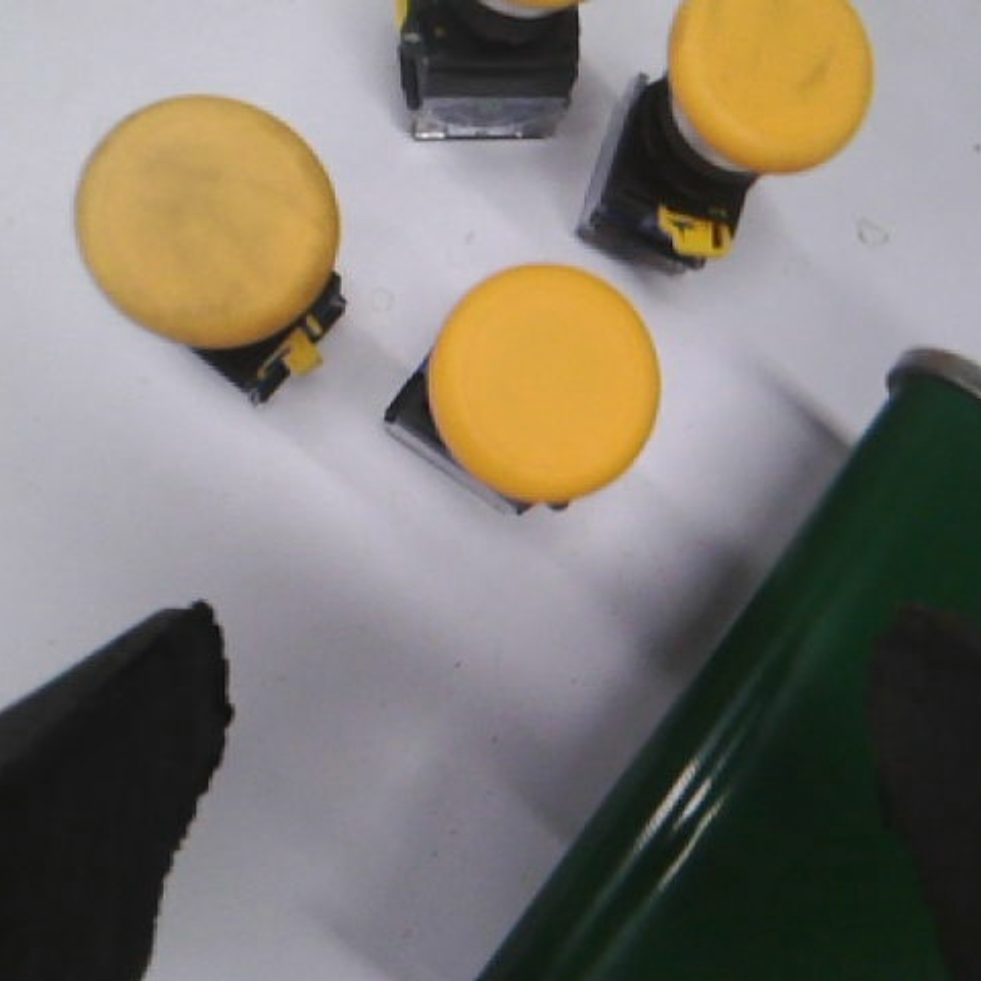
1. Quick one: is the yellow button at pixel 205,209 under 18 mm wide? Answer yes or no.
No.
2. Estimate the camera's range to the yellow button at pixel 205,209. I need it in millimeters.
151 mm.
